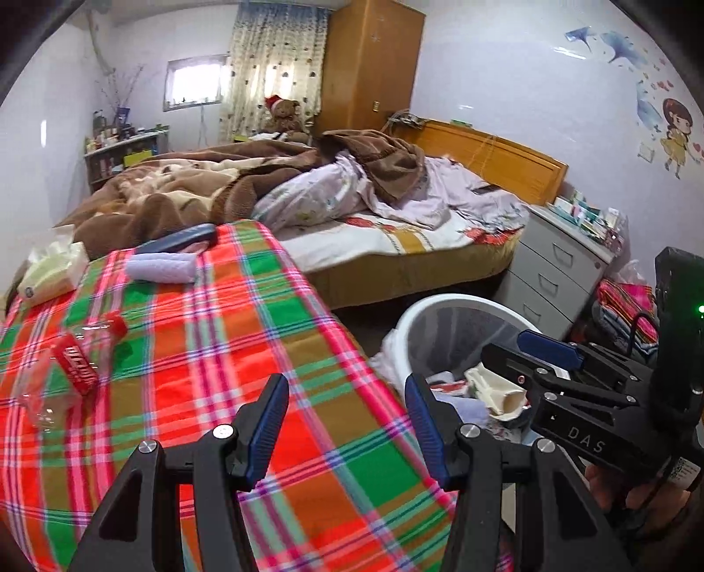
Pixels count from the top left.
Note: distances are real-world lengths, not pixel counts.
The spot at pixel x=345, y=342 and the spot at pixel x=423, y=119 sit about 2.016 meters from each other.
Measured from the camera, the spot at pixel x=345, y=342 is 0.270 meters away.
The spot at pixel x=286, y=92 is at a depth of 1.875 meters.
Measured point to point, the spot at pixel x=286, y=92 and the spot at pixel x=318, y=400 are 2.731 meters apart.
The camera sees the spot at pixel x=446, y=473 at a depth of 0.064 meters.
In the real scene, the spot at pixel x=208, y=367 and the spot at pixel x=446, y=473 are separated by 0.222 meters, point to point.
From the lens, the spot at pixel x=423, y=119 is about 1.580 meters away.
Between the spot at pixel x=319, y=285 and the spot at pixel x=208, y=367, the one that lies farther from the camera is the spot at pixel x=319, y=285.
